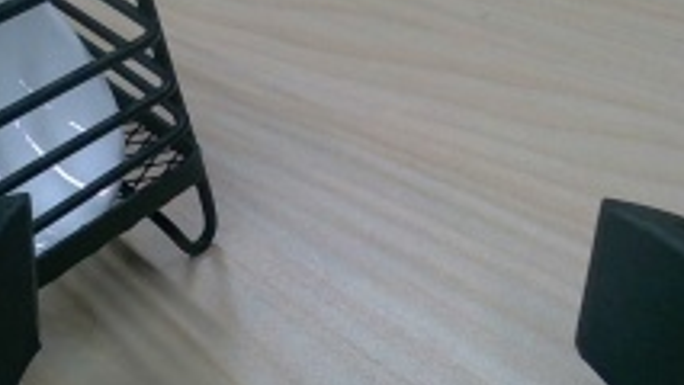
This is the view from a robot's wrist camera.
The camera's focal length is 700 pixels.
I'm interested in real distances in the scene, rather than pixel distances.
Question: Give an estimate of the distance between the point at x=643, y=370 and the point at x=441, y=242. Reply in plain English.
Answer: roughly 7 centimetres

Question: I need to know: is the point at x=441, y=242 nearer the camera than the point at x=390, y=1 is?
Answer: yep

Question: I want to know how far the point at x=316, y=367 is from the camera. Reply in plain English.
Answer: About 14 centimetres.

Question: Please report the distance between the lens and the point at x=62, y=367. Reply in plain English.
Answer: The camera is 14 centimetres from the point at x=62, y=367.

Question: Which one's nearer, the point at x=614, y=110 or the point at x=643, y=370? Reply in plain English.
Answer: The nearer one is the point at x=643, y=370.

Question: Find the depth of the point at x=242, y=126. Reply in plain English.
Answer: Around 19 centimetres.

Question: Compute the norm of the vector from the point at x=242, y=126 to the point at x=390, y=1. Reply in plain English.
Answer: They're about 7 centimetres apart.

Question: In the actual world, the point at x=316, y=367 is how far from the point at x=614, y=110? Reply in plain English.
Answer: Close to 11 centimetres.

